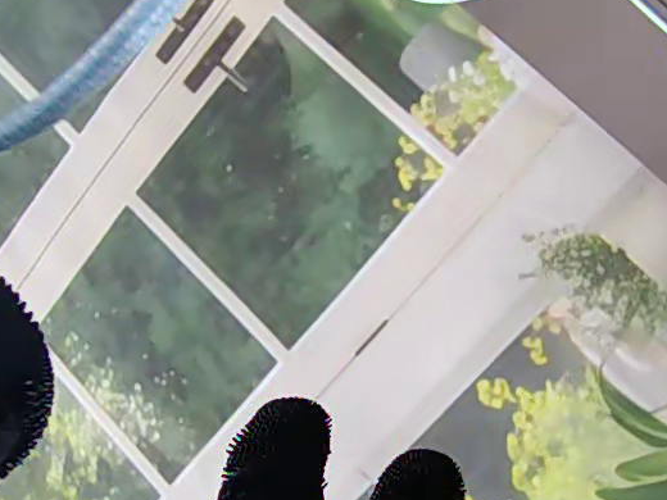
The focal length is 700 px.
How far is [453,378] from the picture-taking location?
54.4 cm

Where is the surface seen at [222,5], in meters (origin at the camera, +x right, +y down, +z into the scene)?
(-0.096, -0.208, 0.651)

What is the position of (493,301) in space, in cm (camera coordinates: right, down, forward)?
(12.3, 4.1, 53.8)

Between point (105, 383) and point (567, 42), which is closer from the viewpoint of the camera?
point (567, 42)

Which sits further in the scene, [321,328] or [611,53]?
[321,328]

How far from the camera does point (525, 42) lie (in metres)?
0.480

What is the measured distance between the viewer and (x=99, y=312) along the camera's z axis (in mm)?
671

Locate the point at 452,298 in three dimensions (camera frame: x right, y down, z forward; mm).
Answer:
(93, 39, 551)

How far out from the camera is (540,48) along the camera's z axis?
0.466m

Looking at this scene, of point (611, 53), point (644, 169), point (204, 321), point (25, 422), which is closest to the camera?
point (25, 422)

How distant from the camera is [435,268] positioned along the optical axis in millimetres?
557

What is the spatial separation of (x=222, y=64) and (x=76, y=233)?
21.5 centimetres

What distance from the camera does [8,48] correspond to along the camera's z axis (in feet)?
2.465

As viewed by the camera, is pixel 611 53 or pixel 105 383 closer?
pixel 611 53

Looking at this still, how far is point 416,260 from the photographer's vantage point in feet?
1.850

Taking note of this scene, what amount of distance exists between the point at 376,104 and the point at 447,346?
202mm

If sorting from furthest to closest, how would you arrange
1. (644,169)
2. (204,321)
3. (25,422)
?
1. (204,321)
2. (644,169)
3. (25,422)

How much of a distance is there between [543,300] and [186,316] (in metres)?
0.312

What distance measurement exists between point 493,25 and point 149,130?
32.4 cm

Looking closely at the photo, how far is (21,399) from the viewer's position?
7.2cm

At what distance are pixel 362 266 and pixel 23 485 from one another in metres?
0.419

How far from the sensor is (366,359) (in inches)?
22.55

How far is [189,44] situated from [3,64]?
22.6cm
